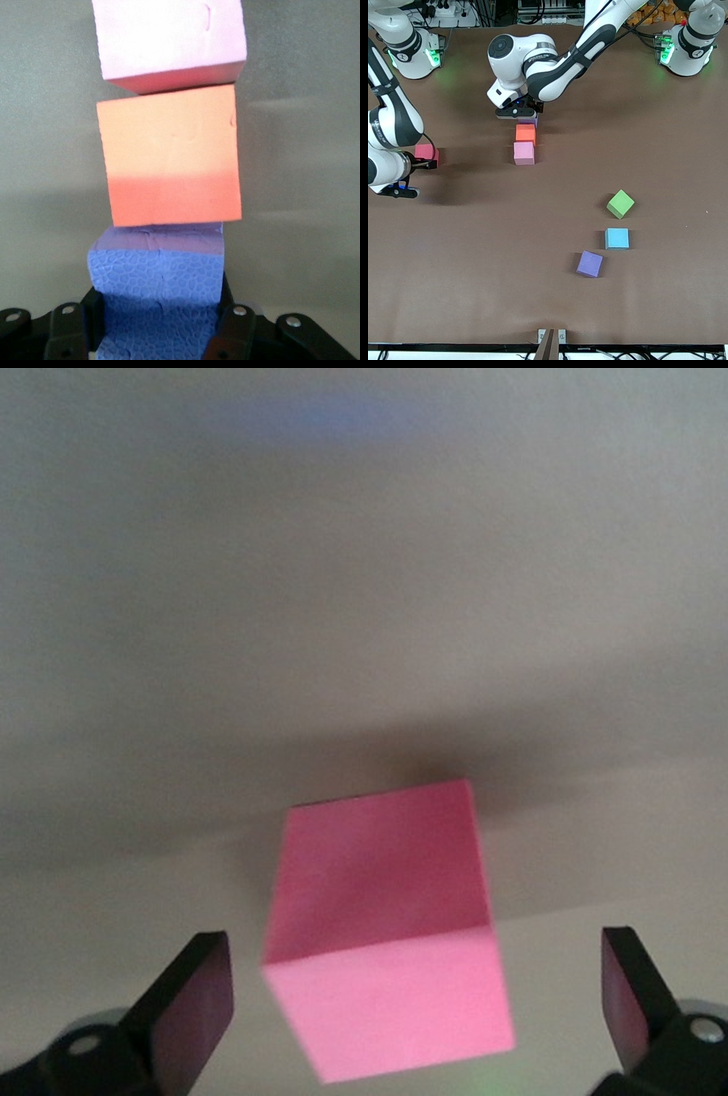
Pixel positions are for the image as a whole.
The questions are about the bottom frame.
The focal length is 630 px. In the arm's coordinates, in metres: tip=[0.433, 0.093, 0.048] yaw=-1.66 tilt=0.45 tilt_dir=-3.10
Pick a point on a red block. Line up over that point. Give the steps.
Red block: pixel (383, 950)
Going straight down, the gripper lands at: (418, 936)
Gap right in the picture ≈ -0.009 m
Gap up in the picture ≈ 0.001 m
Picture right, in the arm's axes = (cos(yaw), sin(yaw)) = (cos(-1.66), sin(-1.66)) = (-0.089, -0.996)
Picture up, in the arm's axes = (-sin(yaw), cos(yaw)) = (0.996, -0.089)
Move = gap right * picture right + gap up * picture up = -0.009 * (-0.089, -0.996) + 0.001 * (0.996, -0.089) = (0.002, 0.009) m
New position = tip + move = (0.433, 0.093) + (0.002, 0.009) = (0.435, 0.102) m
Length of the move = sqrt(0.002^2 + 0.009^2) = 0.009 m
Lined up before the move (within 0.02 m)? 0.009 < 0.02, so yes
